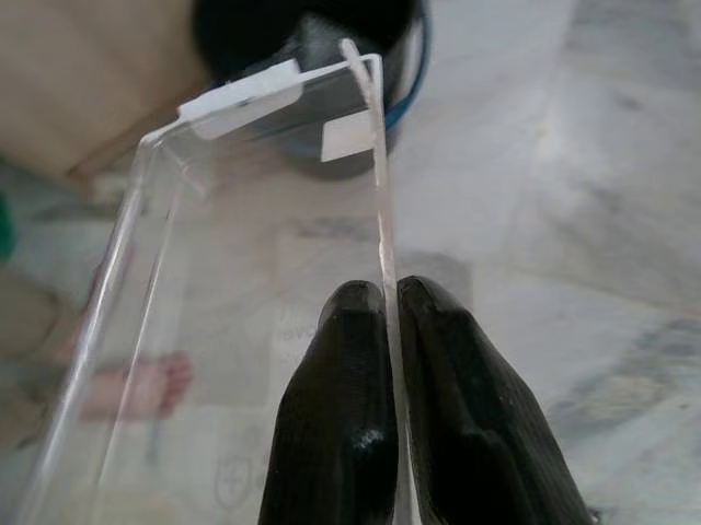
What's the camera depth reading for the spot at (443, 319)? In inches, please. 3
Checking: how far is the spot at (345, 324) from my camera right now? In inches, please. 3
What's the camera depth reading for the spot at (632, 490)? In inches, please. 23
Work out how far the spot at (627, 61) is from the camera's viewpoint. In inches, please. 31
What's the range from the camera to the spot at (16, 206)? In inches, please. 34
